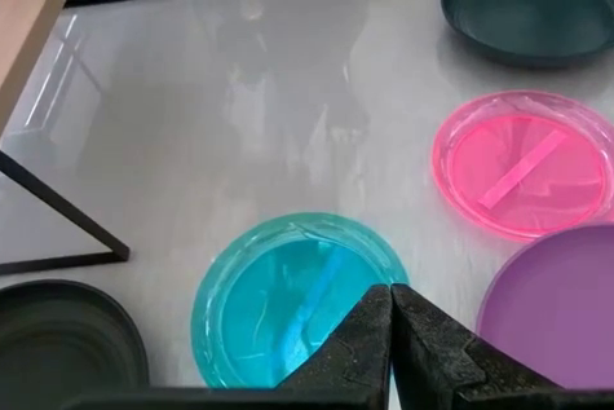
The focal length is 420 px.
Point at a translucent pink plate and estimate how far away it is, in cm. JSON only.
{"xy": [533, 157], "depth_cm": 35.6}
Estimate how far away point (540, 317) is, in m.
0.28
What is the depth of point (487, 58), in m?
0.43
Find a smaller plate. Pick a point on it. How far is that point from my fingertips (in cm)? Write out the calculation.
Where the fingertips would meet: pixel (392, 310), depth ≈ 11.0 cm
Smaller plate: pixel (294, 272), depth ≈ 32.1 cm
Forward = object depth − fingertip depth = 32.1 − 11.0 = 21.1 cm
Right of the fingertips ≈ -5.6 cm
Down from the fingertips ≈ 0.8 cm
Distance = √(forward² + right² + down²) = √(21.1² + (-5.6)² + 0.8²) = 21.8 cm
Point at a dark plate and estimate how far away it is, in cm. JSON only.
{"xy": [529, 32], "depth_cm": 43.3}
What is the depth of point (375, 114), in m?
0.40
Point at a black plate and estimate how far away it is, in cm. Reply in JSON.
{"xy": [38, 344], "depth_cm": 30.3}
